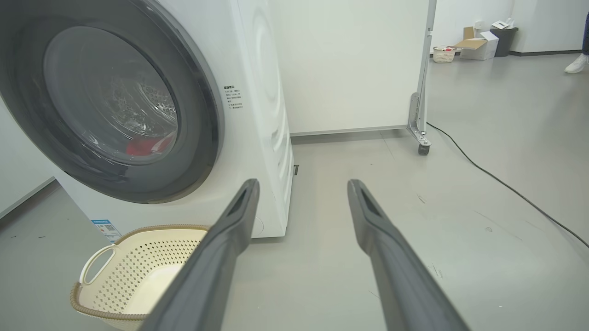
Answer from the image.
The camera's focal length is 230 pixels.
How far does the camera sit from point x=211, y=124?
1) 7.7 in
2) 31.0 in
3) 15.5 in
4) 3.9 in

3

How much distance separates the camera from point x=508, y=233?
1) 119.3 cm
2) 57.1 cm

2

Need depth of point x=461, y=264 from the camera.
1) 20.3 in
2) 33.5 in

1

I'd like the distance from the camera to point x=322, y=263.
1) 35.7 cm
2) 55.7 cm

2

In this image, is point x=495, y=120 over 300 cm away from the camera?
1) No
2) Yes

1

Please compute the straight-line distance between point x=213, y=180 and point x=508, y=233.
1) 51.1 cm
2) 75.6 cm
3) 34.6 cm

2

